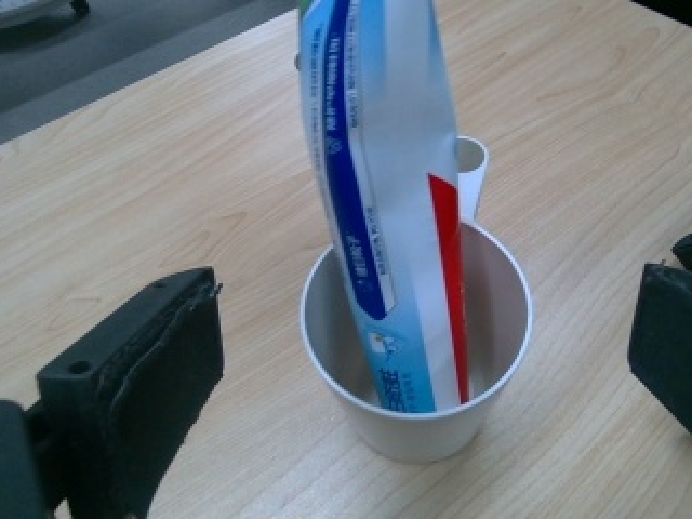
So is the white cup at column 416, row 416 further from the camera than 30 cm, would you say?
No.
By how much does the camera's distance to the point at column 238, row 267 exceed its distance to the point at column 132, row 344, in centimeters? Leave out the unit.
22.2
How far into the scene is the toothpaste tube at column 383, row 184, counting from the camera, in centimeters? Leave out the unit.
13.9
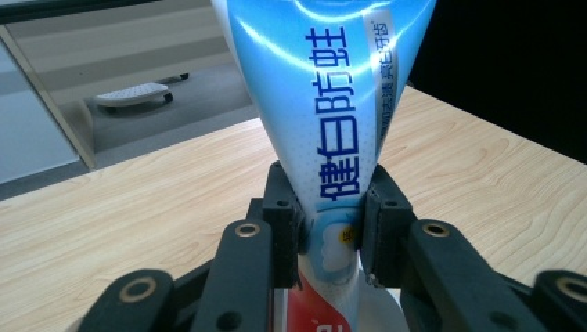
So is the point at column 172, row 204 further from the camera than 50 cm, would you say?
No.
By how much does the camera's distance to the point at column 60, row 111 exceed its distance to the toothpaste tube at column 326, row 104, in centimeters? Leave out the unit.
117.5
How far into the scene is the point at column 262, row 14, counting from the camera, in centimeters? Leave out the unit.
7.4
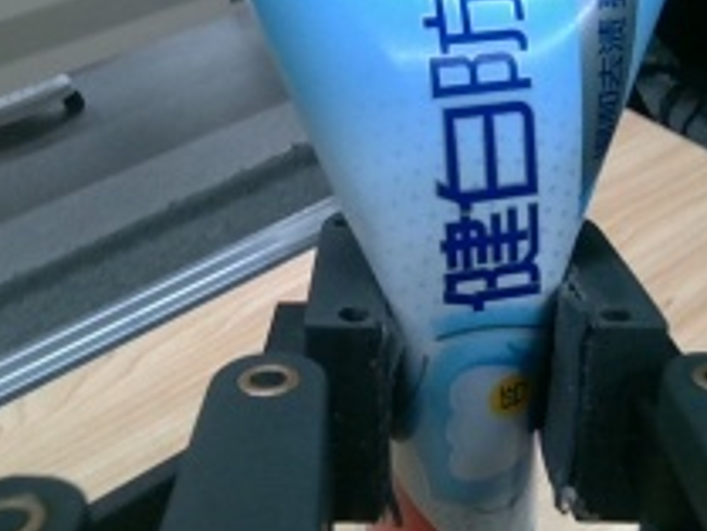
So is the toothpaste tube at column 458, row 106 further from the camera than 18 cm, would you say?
No.
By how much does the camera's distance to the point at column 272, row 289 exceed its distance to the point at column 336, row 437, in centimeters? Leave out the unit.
40.7
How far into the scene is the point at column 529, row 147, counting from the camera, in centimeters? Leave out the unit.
7.8
